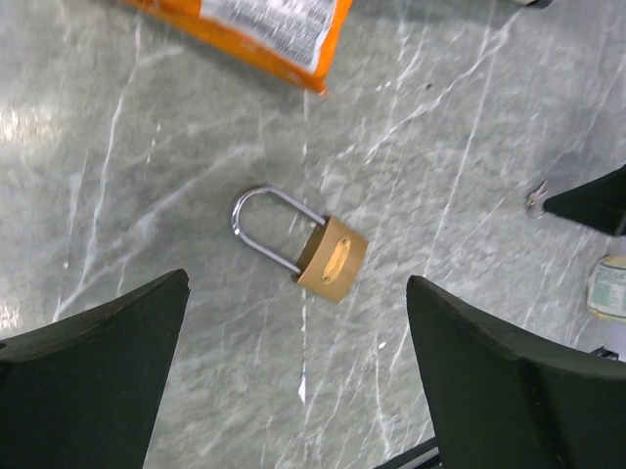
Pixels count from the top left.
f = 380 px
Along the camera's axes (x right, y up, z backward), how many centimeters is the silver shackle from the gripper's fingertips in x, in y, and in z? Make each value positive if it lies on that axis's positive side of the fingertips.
(-3.0, 5.0, -11.4)
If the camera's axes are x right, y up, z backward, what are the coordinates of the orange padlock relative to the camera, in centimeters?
(1.2, -2.4, -28.9)
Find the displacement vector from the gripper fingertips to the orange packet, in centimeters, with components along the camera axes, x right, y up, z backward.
(-0.6, 11.8, -4.4)
